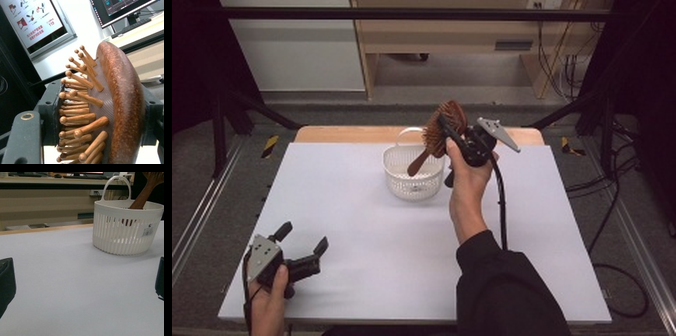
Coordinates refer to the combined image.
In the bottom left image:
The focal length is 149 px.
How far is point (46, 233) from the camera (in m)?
0.43
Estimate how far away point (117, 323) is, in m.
0.17
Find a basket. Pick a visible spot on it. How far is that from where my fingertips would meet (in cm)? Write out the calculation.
Where the fingertips would meet: at (81, 263), depth ≈ 11.4 cm
Basket: at (125, 228), depth ≈ 29.4 cm
Forward = object depth − fingertip depth = 29.4 − 11.4 = 18.0 cm
Right of the fingertips ≈ 10.2 cm
Down from the fingertips ≈ -5.8 cm
Straight-line distance = √(forward² + right² + down²) = √(18.0² + 10.2² + (-5.8)²) = 21.5 cm
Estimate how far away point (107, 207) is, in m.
0.29
